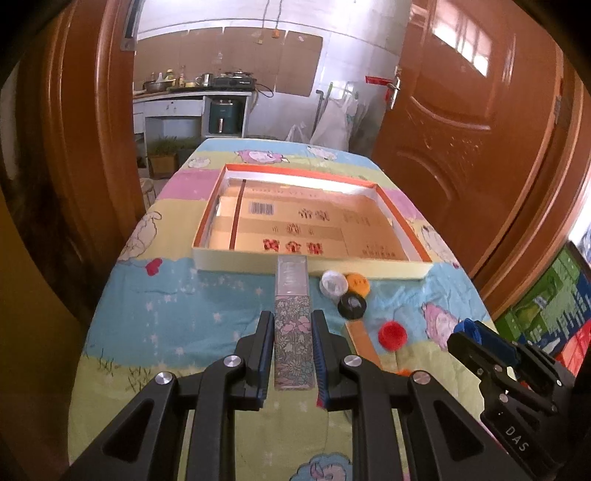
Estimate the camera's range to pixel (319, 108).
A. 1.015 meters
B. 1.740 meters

B.

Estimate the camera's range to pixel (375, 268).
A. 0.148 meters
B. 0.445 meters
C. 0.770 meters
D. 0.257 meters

D.

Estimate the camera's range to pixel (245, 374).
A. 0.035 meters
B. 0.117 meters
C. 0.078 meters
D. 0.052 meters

C.

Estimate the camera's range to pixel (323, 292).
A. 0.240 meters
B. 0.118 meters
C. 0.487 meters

A.

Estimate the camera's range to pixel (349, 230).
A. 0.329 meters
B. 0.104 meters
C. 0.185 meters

A.

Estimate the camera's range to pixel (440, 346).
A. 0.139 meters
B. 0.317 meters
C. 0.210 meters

C.

